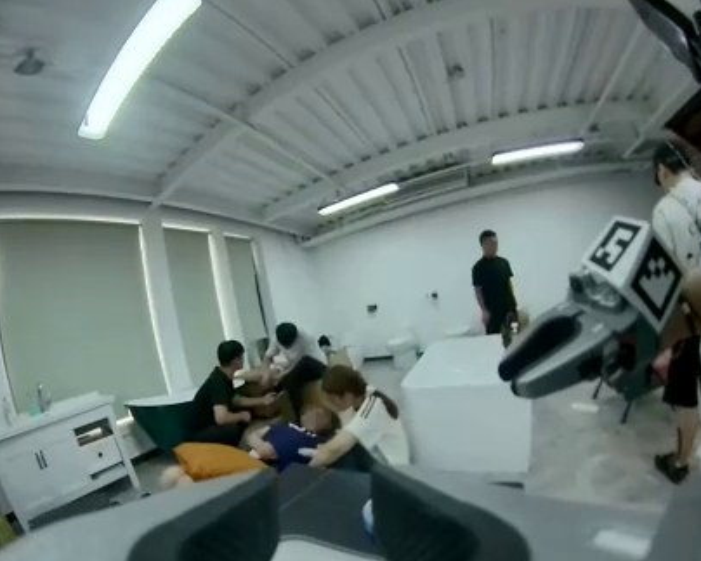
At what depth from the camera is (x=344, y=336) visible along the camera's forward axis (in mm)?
4685

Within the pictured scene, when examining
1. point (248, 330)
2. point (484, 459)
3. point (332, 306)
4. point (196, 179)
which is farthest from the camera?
point (332, 306)

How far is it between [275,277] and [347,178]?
6.208 ft

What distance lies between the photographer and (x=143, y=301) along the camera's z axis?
2.270m

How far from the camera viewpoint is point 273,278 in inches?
161.38

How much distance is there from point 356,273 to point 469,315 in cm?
208.4

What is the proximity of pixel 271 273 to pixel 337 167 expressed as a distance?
1881mm

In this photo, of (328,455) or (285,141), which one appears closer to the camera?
(328,455)

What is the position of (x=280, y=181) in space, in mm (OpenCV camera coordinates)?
(-873, -1302, 3307)

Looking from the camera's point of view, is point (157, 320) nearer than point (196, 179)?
Yes

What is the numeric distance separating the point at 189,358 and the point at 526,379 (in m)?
3.211

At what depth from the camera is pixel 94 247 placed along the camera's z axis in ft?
6.269

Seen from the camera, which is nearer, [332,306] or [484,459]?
[484,459]

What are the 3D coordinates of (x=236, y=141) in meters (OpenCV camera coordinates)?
(-1.034, -1.371, 2.307)

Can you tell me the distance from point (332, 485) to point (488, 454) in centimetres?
139.0

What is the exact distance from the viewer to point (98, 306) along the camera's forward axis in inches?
71.72

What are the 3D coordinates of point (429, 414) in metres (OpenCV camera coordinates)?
(0.497, 0.783, 1.425)

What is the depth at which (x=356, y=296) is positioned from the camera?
488.0cm

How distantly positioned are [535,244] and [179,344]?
5.170 m

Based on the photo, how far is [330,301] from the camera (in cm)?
504.6

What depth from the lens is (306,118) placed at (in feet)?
7.651

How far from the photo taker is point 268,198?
365.8 centimetres

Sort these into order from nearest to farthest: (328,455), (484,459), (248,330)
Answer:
1. (328,455)
2. (484,459)
3. (248,330)
